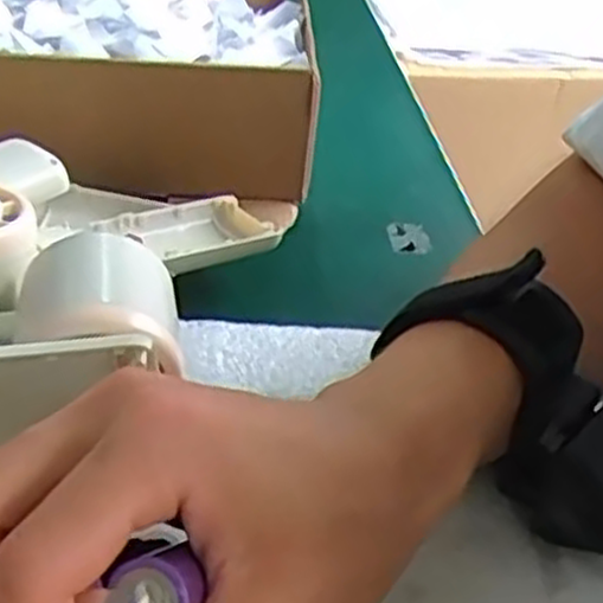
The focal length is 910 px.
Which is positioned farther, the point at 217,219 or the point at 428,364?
the point at 217,219

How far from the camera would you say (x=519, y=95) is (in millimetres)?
945

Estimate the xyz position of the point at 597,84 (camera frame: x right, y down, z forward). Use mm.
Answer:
(301, -221, 959)

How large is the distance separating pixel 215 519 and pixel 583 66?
0.889 metres

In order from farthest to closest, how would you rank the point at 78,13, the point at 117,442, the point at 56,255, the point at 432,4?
the point at 432,4
the point at 78,13
the point at 56,255
the point at 117,442

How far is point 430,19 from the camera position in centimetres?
132.7

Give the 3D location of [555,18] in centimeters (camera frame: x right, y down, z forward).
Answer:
(37.5, -42.0, 139.6)

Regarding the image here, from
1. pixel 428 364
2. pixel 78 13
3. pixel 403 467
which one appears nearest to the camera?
pixel 403 467

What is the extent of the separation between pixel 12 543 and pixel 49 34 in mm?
334

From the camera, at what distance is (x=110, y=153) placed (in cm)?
43.0

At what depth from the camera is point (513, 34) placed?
139.0 centimetres

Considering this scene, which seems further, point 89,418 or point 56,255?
point 56,255

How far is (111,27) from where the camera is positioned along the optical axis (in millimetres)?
481

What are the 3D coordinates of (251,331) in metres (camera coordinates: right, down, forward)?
(-0.020, 0.012, 0.366)

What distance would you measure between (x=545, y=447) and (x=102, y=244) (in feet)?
0.535

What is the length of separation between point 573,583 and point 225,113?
26.4 centimetres

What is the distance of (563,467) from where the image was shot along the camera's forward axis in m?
0.275

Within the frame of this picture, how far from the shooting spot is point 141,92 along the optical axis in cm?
42.3

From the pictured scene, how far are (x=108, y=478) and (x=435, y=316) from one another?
143mm

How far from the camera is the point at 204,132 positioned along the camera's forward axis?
43.9cm

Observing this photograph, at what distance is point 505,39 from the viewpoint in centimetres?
139.1

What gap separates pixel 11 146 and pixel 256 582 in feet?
0.913
